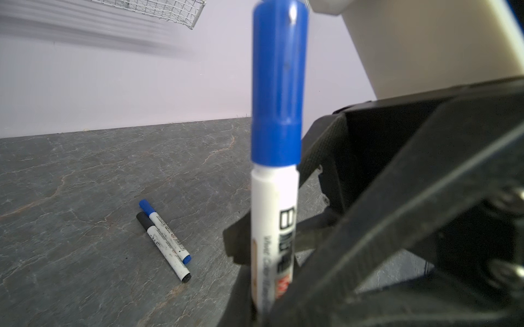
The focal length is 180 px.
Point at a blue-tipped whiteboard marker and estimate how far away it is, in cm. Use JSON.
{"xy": [279, 16], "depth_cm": 3.8}
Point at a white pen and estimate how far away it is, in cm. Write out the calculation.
Position in the image: (168, 252)
Edge pixels: (139, 212), (188, 280)
Size in the image = sqrt((188 - 139)^2 + (280 - 212)^2) = 84 px
Physical size: about 13.5 cm
Depth = focal length * physical size / size in the image = 180 * 13.5 / 84 = 28.9 cm
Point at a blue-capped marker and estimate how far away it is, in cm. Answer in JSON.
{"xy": [166, 233], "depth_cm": 30.2}
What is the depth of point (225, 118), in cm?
70.3
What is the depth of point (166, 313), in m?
0.24
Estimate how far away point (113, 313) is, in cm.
22.6
